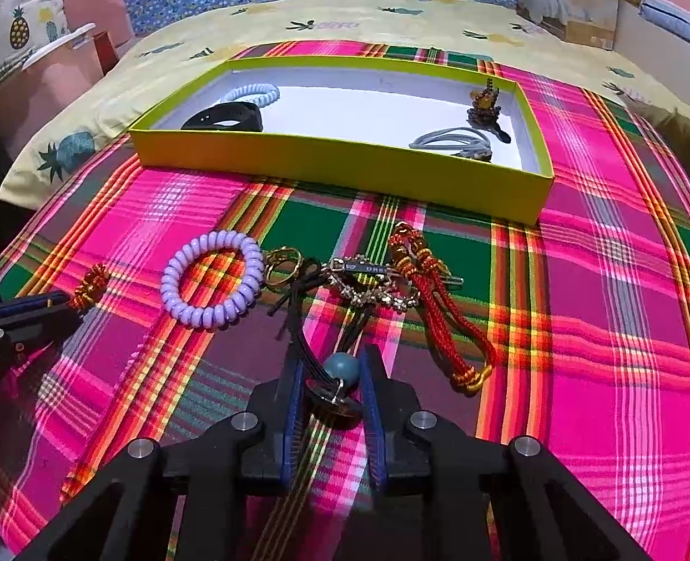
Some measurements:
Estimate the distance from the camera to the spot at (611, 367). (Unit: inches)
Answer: Maybe 5 inches.
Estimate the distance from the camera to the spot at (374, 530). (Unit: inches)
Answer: Maybe 4 inches.
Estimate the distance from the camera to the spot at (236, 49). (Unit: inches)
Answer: Maybe 25 inches.
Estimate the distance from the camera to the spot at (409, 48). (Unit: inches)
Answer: Maybe 14 inches.
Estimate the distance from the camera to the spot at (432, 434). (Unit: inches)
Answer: Maybe 3 inches.
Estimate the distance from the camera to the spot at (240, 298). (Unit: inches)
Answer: Maybe 6 inches.
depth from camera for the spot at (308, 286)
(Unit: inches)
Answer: It's about 6 inches away.
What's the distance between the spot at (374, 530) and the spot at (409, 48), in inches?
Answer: approx 18 inches
